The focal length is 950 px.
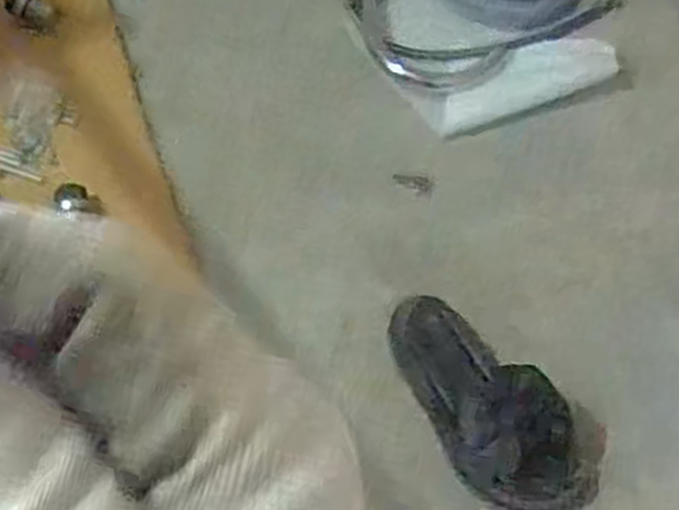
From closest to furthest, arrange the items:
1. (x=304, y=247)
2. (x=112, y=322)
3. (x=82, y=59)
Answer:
(x=112, y=322) → (x=304, y=247) → (x=82, y=59)

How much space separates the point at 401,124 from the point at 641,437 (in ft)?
1.45

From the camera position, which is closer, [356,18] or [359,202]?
[359,202]

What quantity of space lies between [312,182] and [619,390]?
0.40 metres

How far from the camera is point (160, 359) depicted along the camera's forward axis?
133mm

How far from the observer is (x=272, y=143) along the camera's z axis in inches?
43.58

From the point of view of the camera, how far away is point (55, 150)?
1.11 metres

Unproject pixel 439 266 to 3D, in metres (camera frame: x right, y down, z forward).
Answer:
(0.108, 0.012, 1.018)

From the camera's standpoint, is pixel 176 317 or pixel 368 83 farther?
pixel 368 83

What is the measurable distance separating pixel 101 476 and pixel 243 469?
0.02 meters

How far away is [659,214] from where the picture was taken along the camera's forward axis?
1.02 metres

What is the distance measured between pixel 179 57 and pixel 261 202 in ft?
0.81

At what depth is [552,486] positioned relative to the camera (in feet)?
2.83

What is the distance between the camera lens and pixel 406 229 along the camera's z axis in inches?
41.13

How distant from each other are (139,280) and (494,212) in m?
0.94

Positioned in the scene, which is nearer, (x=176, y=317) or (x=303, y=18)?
(x=176, y=317)

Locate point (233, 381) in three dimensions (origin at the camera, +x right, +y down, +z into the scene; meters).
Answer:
(-0.015, 0.018, 0.137)

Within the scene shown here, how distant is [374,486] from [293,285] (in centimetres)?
22.4

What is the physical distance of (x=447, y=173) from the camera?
1069 millimetres

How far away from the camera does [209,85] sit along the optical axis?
45.28 inches

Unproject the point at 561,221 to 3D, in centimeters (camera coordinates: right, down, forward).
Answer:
(24.2, -3.7, 103.3)

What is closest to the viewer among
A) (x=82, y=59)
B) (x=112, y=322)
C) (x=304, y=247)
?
(x=112, y=322)

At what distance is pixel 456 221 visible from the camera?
1.05 meters
